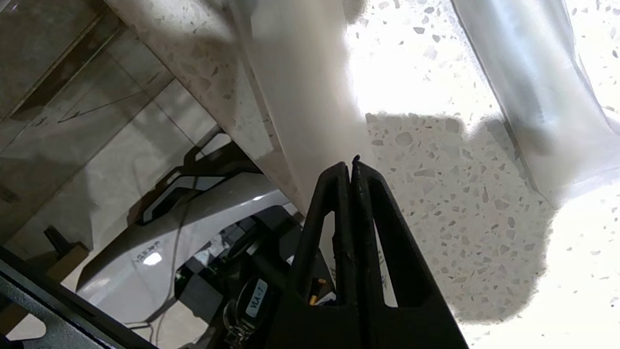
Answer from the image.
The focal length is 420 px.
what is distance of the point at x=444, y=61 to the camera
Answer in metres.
Roughly 0.147 m from the viewpoint.
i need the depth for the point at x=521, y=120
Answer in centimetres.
Roughly 14.5 cm from the viewpoint.
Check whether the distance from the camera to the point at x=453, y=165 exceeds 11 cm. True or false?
true
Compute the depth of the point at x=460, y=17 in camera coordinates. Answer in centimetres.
About 14.0 cm.
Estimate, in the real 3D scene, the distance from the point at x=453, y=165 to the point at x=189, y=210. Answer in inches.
About 30.8 in, straight-line.
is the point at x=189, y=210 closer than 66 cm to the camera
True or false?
false
